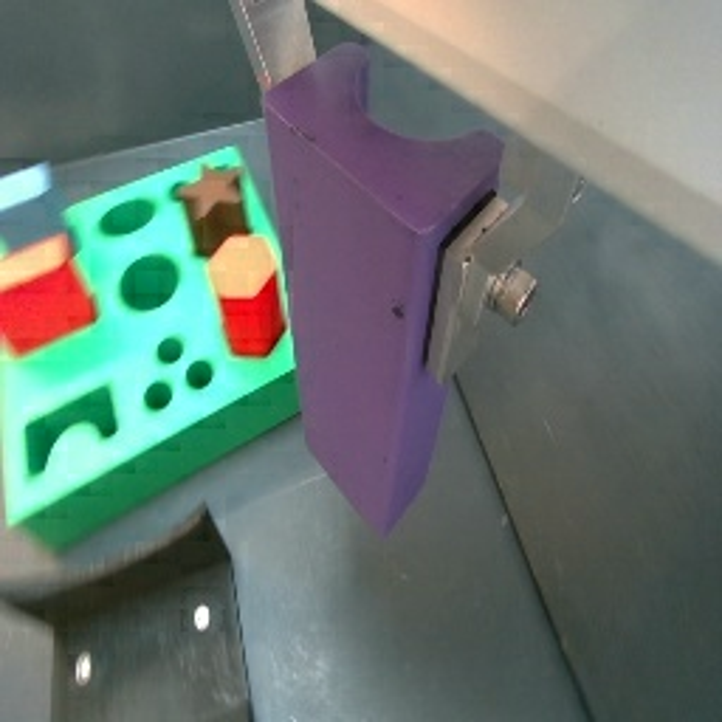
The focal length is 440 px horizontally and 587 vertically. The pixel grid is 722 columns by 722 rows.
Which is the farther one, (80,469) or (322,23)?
(322,23)

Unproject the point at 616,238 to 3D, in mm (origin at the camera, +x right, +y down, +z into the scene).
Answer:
(185, -65, 307)

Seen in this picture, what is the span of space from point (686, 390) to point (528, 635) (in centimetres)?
15.7

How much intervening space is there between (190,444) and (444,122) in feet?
1.089

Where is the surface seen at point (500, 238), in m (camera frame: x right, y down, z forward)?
(0.035, -0.022, 0.104)

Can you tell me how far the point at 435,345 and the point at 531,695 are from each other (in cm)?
24.7

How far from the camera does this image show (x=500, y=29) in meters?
0.070

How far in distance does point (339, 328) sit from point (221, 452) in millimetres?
235

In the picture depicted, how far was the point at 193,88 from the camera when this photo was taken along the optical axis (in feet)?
1.721

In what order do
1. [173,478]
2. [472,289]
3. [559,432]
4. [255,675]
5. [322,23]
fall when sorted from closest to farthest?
[472,289]
[255,675]
[559,432]
[173,478]
[322,23]

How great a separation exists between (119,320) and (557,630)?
1.217ft

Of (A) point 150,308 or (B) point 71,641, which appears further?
(A) point 150,308

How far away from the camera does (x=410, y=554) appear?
1.067 feet

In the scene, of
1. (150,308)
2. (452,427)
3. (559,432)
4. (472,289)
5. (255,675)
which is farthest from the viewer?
(150,308)

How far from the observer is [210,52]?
0.511 metres

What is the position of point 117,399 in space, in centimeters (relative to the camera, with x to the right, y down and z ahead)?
(-17.4, 2.1, 32.3)

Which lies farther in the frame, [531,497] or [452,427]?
[452,427]

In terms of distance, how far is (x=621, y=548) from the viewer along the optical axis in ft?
0.903

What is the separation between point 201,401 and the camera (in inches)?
12.70

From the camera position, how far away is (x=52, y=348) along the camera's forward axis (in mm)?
343

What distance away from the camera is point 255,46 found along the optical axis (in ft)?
0.412

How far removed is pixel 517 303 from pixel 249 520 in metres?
0.276

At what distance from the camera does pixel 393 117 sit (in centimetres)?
49.9
